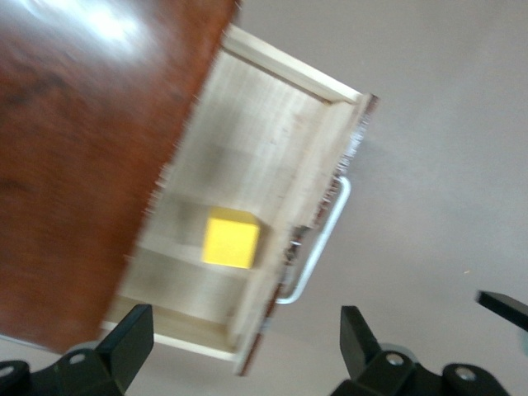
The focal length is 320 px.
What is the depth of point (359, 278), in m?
0.539
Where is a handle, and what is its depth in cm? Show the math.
Pixel: (292, 297)
Edge pixels: (285, 304), (347, 179)
Apparent span = sqrt((347 - 285)^2 + (304 - 179)^2) = 140 px
True span: about 15.9 cm
Distance = focal length * true span / apparent span = 320 * 15.9 / 140 = 36.3 cm
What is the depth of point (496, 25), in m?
0.467
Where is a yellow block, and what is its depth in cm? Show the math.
Pixel: (232, 233)
Edge pixels: (226, 265), (236, 210)
Apparent span = sqrt((236 - 226)^2 + (265 - 210)^2) = 56 px
True span: about 5.9 cm
Distance = focal length * true span / apparent span = 320 * 5.9 / 56 = 33.7 cm
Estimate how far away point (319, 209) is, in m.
0.314
